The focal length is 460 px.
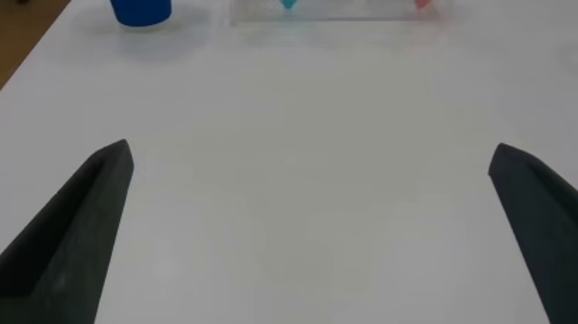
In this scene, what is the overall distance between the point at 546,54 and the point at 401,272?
32.2 cm

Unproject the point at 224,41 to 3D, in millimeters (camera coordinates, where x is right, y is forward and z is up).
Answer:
(-66, 470, 123)

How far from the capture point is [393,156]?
34.3cm

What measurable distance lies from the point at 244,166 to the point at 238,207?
0.132 feet

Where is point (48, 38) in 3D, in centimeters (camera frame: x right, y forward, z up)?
(-24.8, 46.6, 12.7)

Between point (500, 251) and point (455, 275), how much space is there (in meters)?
0.037

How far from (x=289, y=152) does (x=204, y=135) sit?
0.069m

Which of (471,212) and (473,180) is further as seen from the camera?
(473,180)

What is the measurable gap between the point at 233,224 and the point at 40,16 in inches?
90.45

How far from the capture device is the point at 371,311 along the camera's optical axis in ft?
0.813

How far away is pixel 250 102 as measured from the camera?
0.390 m

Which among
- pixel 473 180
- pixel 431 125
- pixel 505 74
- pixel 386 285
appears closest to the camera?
pixel 386 285

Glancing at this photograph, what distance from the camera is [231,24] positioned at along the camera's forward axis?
49.9 cm

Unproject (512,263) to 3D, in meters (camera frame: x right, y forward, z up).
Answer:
(0.133, 0.273, -0.061)

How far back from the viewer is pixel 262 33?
1.591ft

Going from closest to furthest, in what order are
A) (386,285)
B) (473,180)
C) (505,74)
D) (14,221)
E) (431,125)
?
(386,285) → (14,221) → (473,180) → (431,125) → (505,74)

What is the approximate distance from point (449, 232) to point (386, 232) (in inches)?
1.59

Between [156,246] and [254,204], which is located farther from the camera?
[254,204]

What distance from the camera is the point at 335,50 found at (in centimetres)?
46.1

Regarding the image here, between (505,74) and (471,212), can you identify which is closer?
(471,212)

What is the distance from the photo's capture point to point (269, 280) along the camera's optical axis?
0.855 ft

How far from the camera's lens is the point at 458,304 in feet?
0.827

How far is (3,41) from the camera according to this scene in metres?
1.959
